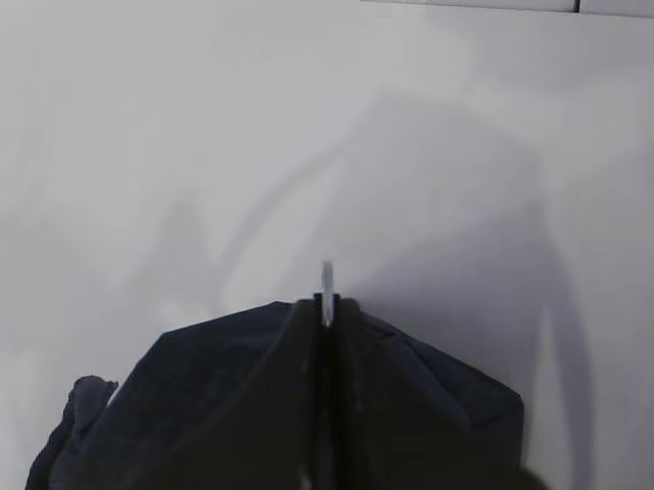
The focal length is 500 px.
Question: Find out if the spot at (536, 60) is farther than 6 inches from the camera
Answer yes or no.
Answer: Yes

Question: What's the front-to-back distance from the spot at (342, 80) to the spot at (162, 108), relative to the camera in inches?
Answer: 2.8

Question: Check which of the spot at (375, 94) and the spot at (28, 371) is farther from the camera.
Answer: spot at (28, 371)

Question: What depth does the camera see the spot at (551, 274) at in inches?
Answer: 11.4

Question: Q: distance between the spot at (28, 371) and the spot at (125, 292) in inches?
Answer: 4.5

Question: dist the spot at (375, 94) to the spot at (162, 108) in inches?
Answer: 8.1

Question: Quick sanity check: the spot at (125, 292) more than 20 inches out from the camera? Answer yes or no.
Answer: No

